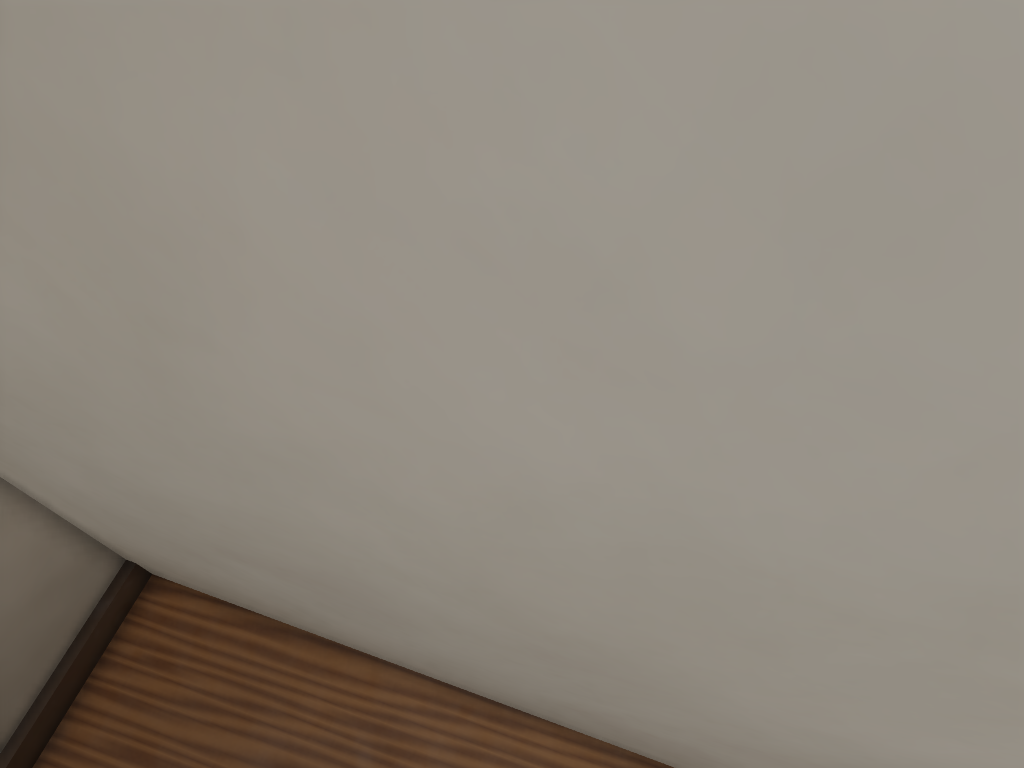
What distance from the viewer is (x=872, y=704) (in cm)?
44.7

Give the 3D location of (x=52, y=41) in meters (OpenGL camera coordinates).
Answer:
(-0.126, 0.094, -0.181)

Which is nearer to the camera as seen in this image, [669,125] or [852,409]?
[669,125]

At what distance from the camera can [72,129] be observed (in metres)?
0.209

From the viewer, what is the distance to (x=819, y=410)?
206 millimetres

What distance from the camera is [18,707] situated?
1003 mm

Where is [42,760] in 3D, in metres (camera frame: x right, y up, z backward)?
(-0.751, -0.603, -1.053)

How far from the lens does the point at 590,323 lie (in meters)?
0.207

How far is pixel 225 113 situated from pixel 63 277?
175mm

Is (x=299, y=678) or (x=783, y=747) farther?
(x=299, y=678)

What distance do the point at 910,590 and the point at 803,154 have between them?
0.767 ft

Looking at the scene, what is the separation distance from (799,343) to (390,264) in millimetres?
127

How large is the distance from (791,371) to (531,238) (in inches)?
3.41

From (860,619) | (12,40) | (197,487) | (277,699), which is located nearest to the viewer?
(12,40)

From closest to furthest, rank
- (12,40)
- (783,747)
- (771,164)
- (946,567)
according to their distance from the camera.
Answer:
(771,164), (12,40), (946,567), (783,747)

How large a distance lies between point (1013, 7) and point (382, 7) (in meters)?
0.116

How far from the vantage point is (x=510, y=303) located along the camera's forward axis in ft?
0.694

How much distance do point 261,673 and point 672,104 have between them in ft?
4.058

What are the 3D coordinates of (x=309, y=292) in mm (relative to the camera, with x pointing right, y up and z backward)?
(-75, 34, -244)

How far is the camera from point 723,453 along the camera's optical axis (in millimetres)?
245

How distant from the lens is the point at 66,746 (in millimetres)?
1065

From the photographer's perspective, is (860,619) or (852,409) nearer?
(852,409)

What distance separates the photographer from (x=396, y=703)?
112.7cm
